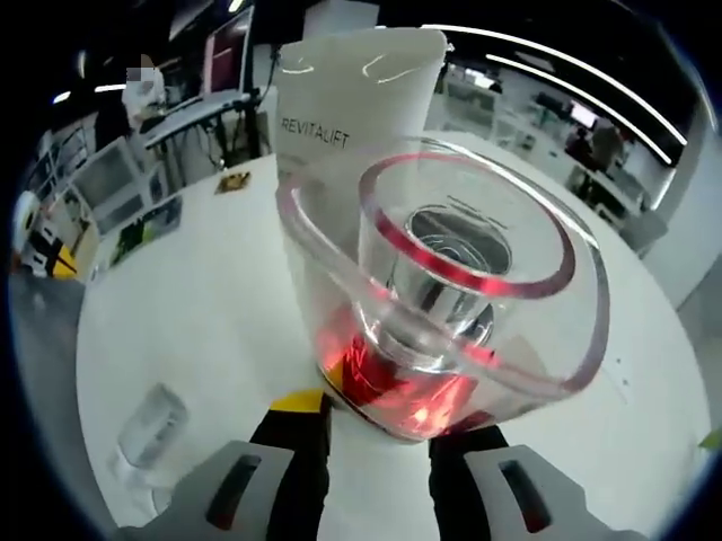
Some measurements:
Looking at this photo, what's the depth of pixel x=188, y=286? Measure in cm. A rough figure will do.
Answer:
20
Out of pixel x=512, y=136 and pixel x=253, y=409, which is closer in?
Answer:
pixel x=253, y=409
Depth reading at pixel x=204, y=415? Measure in cm. A rough figure will do.
Answer:
13
Estimate depth: pixel x=282, y=326. Measure in cm. A rough figure will do.
Answer:
19
Check whether the distance from the camera to pixel x=478, y=104 is below 270cm. Reply YES or NO.
Answer:
YES
